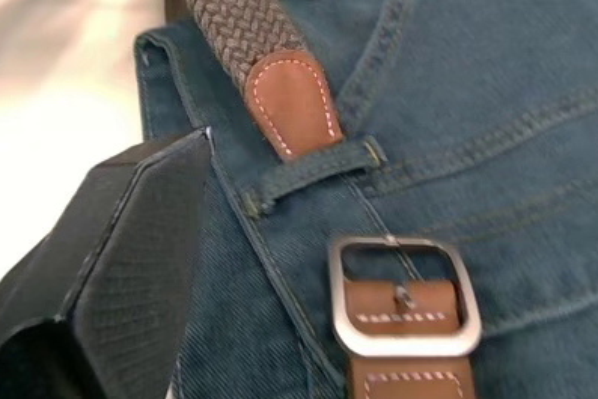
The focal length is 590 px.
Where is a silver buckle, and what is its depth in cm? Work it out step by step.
Location: (460, 342)
Edge pixels: (332, 298), (474, 294)
Size in pixels = sqrt((474 - 332)^2 + (298 - 294)^2) = 142 px
Real size ≈ 4.2 cm
Distance from the camera = focal length * real size / size in pixels = 590 * 4.2 / 142 = 17.5 cm
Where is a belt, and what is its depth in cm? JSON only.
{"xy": [410, 335], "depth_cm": 16.4}
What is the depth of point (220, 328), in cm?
18.2
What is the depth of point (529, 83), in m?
0.261
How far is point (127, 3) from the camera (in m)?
0.301
